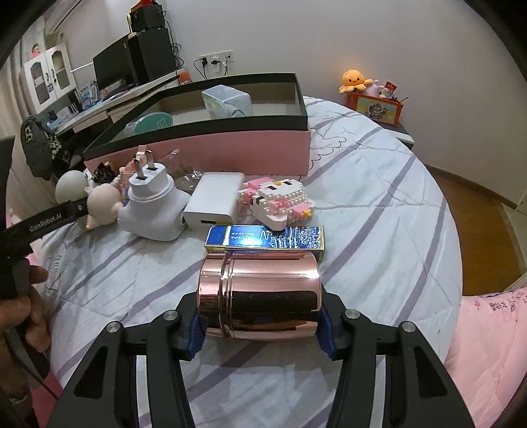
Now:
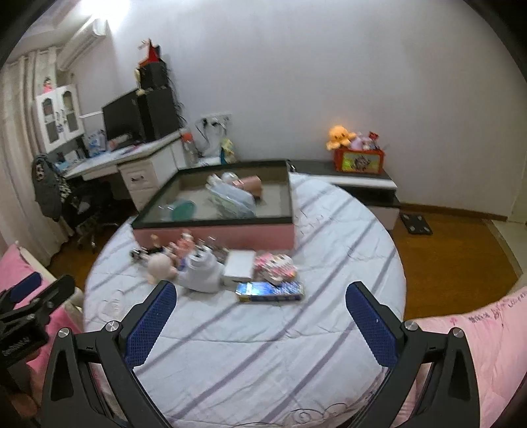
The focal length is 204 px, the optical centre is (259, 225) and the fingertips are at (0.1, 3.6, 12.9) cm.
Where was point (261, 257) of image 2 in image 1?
[253, 183]
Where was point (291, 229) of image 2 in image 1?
[305, 139]
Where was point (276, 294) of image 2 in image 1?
[275, 247]
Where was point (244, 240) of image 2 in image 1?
[228, 158]
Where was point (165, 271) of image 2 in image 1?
[106, 209]
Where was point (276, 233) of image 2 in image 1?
[281, 145]
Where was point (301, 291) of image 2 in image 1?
[321, 245]
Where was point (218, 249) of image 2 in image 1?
[185, 171]
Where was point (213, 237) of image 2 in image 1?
[176, 151]
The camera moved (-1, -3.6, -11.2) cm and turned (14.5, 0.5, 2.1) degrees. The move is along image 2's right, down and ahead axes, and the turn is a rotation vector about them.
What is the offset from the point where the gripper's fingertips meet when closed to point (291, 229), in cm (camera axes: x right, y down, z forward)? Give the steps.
In image 1: (305, 139)
Lens distortion: too large to triangulate
Estimated depth: about 28.1 cm
Right of the camera = (x - centre x) * depth / focal length = (291 - 259) * 28.1 / 204 = 4.4 cm
Down from the camera = (y - centre y) * depth / focal length = (229 - 225) * 28.1 / 204 = 0.6 cm
Offset = (right, down, depth) - fingertips = (4.4, 0.6, 28.1) - (0.1, 3.6, 12.9) = (4.3, -3.0, 15.2) cm
Between the fingers? no
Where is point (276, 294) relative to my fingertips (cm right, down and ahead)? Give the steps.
In image 1: (275, 247)
Lens distortion: small
With the camera's turn undone = (275, 247) rotated by (-14.5, -0.5, -2.1) degrees = (276, 301)
Parallax in y = 301 - 294 = 7 px, too small to triangulate
Estimated depth: about 23.0 cm
Right of the camera: about 2.0 cm
Down from the camera: about 8.1 cm
Offset = (right, down, depth) - fingertips = (2.0, 8.1, 23.0) - (0.1, 3.6, 12.9) = (1.9, 4.5, 10.1) cm
Between the fingers? no
